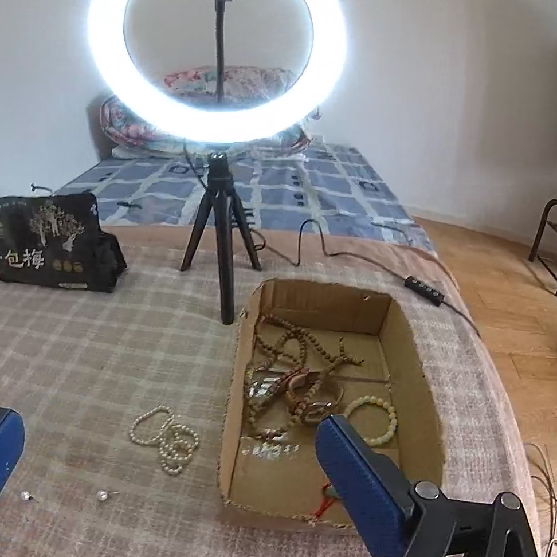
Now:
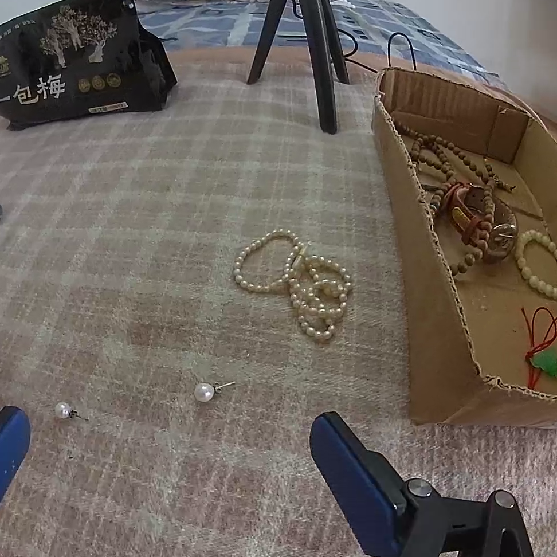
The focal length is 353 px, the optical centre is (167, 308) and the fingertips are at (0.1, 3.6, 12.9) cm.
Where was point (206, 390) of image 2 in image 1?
[103, 494]
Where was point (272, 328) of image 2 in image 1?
[145, 465]
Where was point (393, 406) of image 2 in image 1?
[210, 513]
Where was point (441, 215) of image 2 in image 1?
[280, 394]
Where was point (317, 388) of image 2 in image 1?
[164, 500]
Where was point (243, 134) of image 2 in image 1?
[160, 327]
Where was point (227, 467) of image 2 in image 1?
[110, 535]
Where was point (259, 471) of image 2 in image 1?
[127, 538]
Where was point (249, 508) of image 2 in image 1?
[119, 556]
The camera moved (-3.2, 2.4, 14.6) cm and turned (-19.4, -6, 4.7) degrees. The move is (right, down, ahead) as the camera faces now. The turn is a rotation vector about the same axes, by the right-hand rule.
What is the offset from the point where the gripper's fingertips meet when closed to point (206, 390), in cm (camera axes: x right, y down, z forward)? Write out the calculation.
Same point in image 1: (103, 494)
Lens distortion: too large to triangulate
Depth ~ 15.7 cm
Right of the camera = (x - centre x) * depth / focal length = (206 - 167) * 15.7 / 353 = 1.7 cm
Down from the camera = (y - centre y) * depth / focal length = (390 - 308) * 15.7 / 353 = 3.6 cm
From the fingertips = (right, down, depth) - fingertips = (1.7, 3.6, 15.7) - (0.1, 3.6, 12.9) = (1.6, 0.0, 2.8) cm
If I closed now, would that point be between the fingertips? no
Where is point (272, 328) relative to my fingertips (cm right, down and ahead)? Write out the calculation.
Same point in image 1: (145, 465)
Lens distortion: large, but it mostly cancels out here
Without the rotation = (145, 465) rotated by (19.4, 6, -4.7) degrees = (190, 336)
Shift in x = 190 - 272 = -82 px
Pixels from centre = 190 - 167 = 23 px
Depth = (focal length * move right - pixels from centre * move ahead) / shift = (353 * (-3.2) - 23 * 14.6) / (-82) = (-1129.6 - 335.8) / (-82) = -1465.4 / (-82) = 17.9 cm
Right of the camera ~ 5.5 cm
Down from the camera ~ 1.0 cm
From the fingertips = (right, down, depth) - fingertips = (5.5, 1.0, 17.9) - (0.1, 3.6, 12.9) = (5.4, -2.6, 5.0) cm
If I closed now, would that point be between the fingertips? no
